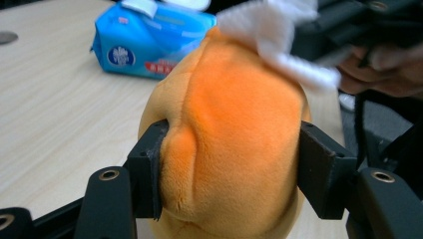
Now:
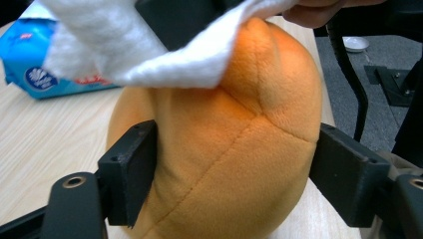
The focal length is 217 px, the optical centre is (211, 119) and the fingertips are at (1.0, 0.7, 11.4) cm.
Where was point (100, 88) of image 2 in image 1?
[161, 78]
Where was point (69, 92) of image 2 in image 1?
[136, 73]
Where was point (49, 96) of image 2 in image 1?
[117, 71]
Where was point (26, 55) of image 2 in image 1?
[119, 34]
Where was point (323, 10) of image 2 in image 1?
[360, 83]
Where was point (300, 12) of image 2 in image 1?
[345, 78]
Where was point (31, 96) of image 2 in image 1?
[101, 66]
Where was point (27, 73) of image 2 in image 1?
[112, 48]
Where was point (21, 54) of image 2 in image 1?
[115, 32]
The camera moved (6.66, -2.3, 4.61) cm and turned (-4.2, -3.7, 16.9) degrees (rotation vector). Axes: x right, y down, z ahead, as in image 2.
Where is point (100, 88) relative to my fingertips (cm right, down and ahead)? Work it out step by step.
Same point in image 1: (161, 78)
Lens distortion: small
Without the rotation = (161, 78) rotated by (4.2, 3.7, -16.9) degrees = (163, 77)
Parallax in x = 163 - 100 = 63 px
Pixels from centre = 163 - 211 = -48 px
Depth = (focal length * move right - pixels from centre * move ahead) / parallax = (217 * 6.66 - (-48) * 4.61) / 63 = (1445.22 - (-221.28)) / 63 = 1666.5 / 63 = 26.5 cm
Right of the camera ≈ -13.7 cm
Down from the camera ≈ -3.9 cm
From the fingertips = (right, down, depth) - fingertips = (-13.7, -3.9, 26.5) - (1.0, 0.7, 11.4) = (-14.7, -4.6, 15.1) cm
Between the fingers? no
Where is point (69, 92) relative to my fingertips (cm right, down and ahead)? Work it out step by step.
Same point in image 1: (136, 73)
Lens distortion: small
Without the rotation = (136, 73) rotated by (4.2, 3.7, -16.9) degrees = (138, 79)
Parallax in x = 138 - 69 = 69 px
Pixels from centre = 138 - 211 = -73 px
Depth = (focal length * move right - pixels from centre * move ahead) / parallax = (217 * 6.66 - (-73) * 4.61) / 69 = (1445.22 - (-336.53)) / 69 = 1781.75 / 69 = 25.8 cm
Right of the camera ≈ -17.0 cm
Down from the camera ≈ -3.3 cm
From the fingertips = (right, down, depth) - fingertips = (-17.0, -3.3, 25.8) - (1.0, 0.7, 11.4) = (-18.0, -4.0, 14.4) cm
Between the fingers? no
